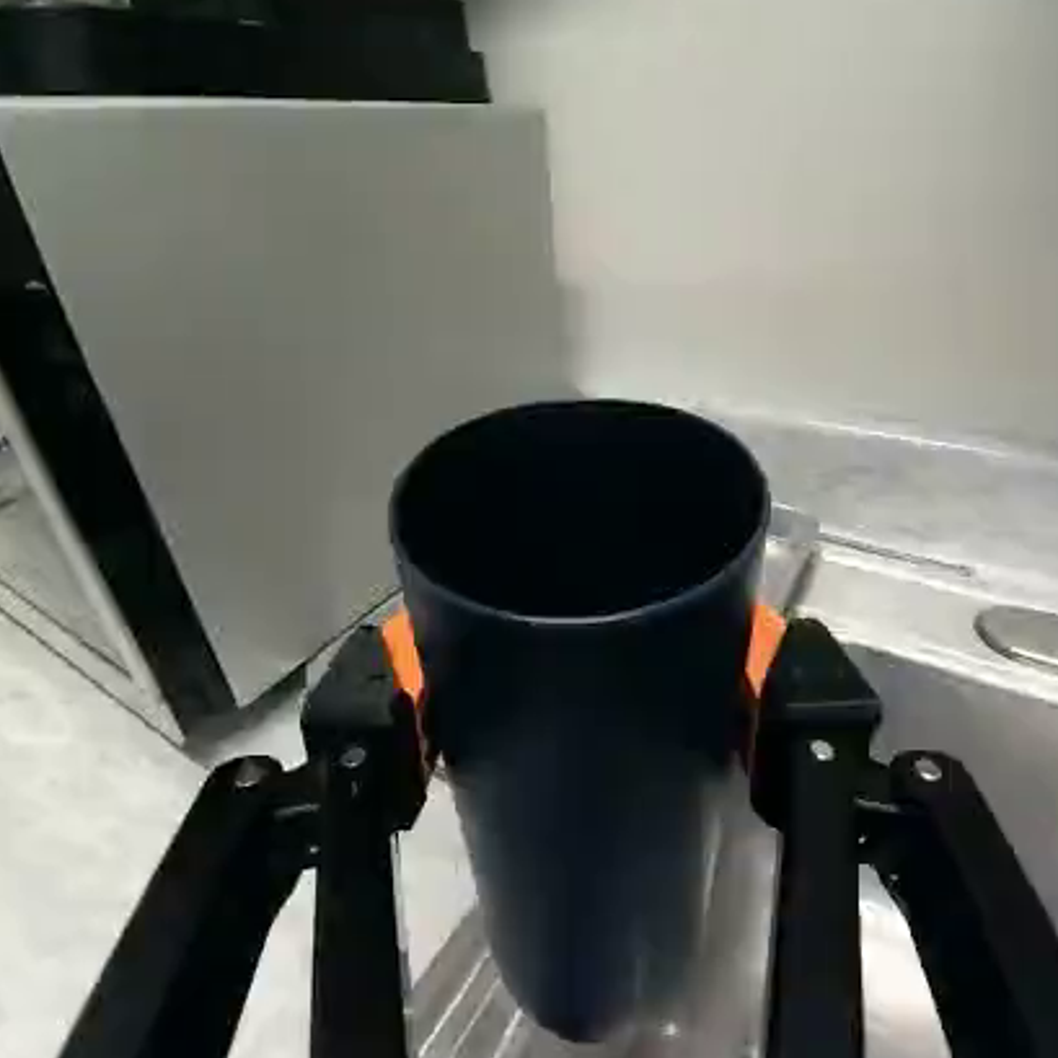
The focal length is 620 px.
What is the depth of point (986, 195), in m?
0.397
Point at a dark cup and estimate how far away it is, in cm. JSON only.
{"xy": [578, 539], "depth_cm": 17.8}
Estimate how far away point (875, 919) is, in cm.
36.3
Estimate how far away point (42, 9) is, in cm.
23.5
